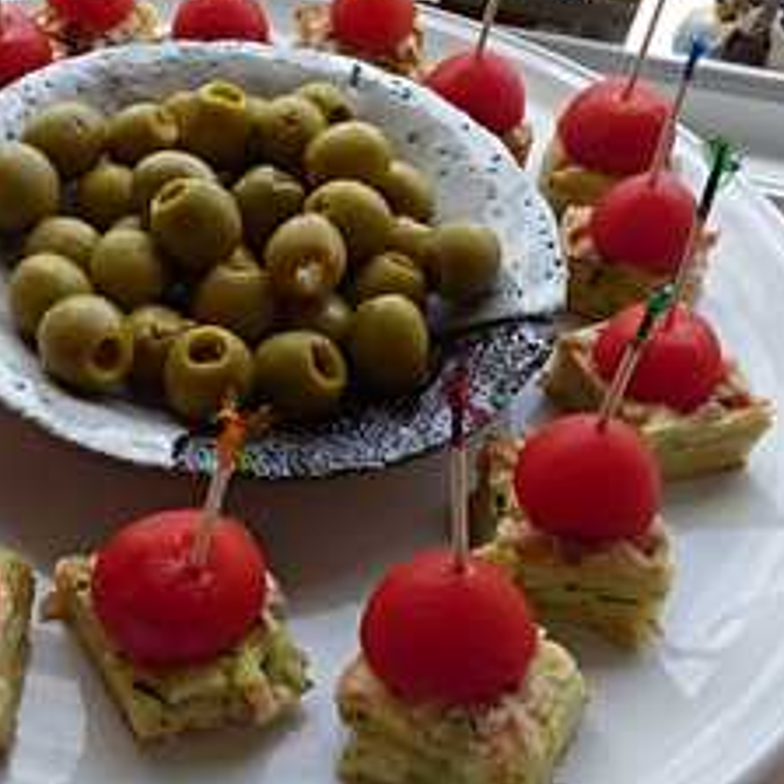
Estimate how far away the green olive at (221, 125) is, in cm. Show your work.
Edge pixels: (219, 80), (219, 169)
Actual span ~ 2.2 cm
Span in the image = 169 - 80 = 89 px
Focal length ~ 1360 px
Distance from the camera = focal length * actual span / span in the image = 1360 * 2.2 / 89 = 33.6 cm
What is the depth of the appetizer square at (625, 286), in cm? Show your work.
Edge pixels: (561, 234), (718, 234)
Actual span ~ 3.9 cm
Span in the image = 718 - 561 = 157 px
Distance from the camera = focal length * actual span / span in the image = 1360 * 3.9 / 157 = 33.8 cm
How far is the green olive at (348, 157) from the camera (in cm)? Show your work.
Edge pixels: (304, 155), (394, 155)
Actual span ~ 2.1 cm
Span in the image = 394 - 304 = 90 px
Distance from the camera = focal length * actual span / span in the image = 1360 * 2.1 / 90 = 31.7 cm
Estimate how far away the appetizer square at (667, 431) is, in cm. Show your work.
Edge pixels: (558, 339), (752, 454)
Actual span ~ 4.9 cm
Span in the image = sqrt((752 - 558)**2 + (454 - 339)**2) = 226 px
Distance from the camera = focal length * actual span / span in the image = 1360 * 4.9 / 226 = 29.5 cm
